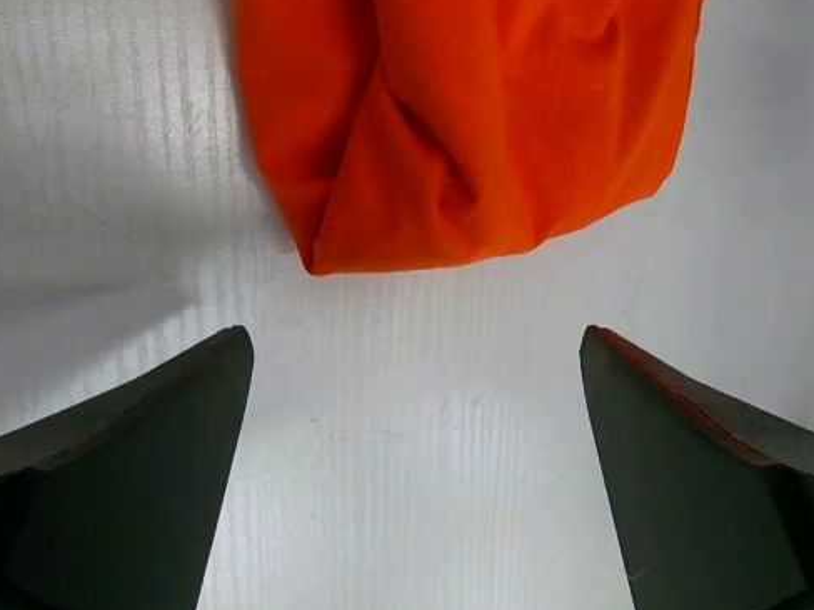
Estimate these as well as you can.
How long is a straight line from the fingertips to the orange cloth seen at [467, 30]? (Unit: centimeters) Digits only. 7.1
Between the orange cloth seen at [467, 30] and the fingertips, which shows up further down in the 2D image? the fingertips
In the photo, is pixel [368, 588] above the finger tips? no
